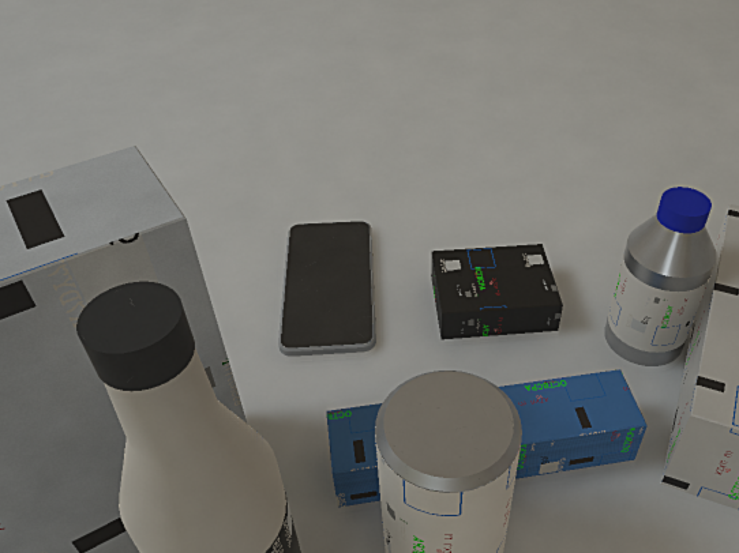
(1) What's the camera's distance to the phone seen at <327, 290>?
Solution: 21.6 in
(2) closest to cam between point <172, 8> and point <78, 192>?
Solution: point <78, 192>
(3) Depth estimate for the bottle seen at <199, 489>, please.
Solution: 9.9 in
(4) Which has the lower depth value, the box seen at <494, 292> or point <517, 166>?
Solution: the box seen at <494, 292>
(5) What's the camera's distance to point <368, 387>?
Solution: 19.2 in
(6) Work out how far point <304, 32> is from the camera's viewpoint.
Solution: 35.6 in
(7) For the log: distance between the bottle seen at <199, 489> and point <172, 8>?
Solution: 33.4 in
